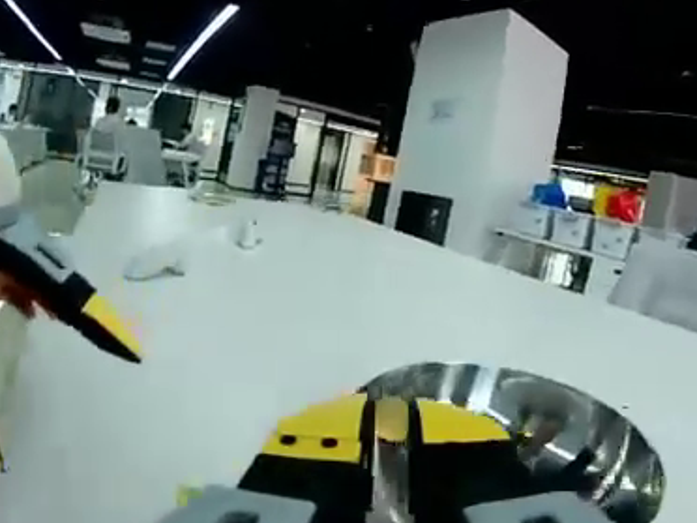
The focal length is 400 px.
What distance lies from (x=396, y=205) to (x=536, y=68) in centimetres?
176.9

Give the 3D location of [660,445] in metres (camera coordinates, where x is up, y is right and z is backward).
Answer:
(-0.220, 0.329, -0.298)

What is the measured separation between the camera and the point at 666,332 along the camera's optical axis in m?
0.691

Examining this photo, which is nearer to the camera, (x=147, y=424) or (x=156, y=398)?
(x=147, y=424)

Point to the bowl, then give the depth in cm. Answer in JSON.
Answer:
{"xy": [555, 441], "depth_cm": 22.7}

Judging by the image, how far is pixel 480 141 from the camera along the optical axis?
2775mm

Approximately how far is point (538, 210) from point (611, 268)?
0.709 metres

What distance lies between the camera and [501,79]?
2615 millimetres

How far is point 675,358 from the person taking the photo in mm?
537

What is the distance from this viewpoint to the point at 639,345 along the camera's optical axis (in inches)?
23.76

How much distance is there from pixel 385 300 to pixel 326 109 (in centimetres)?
525.5

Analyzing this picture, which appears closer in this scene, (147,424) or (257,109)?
(147,424)

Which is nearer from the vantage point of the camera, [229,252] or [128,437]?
[128,437]

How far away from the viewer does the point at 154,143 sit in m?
2.174

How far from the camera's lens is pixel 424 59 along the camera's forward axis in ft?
10.725

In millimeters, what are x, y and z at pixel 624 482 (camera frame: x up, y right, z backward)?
(-135, 151, -159)

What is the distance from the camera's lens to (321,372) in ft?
1.413

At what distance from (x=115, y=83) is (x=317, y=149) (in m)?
3.911
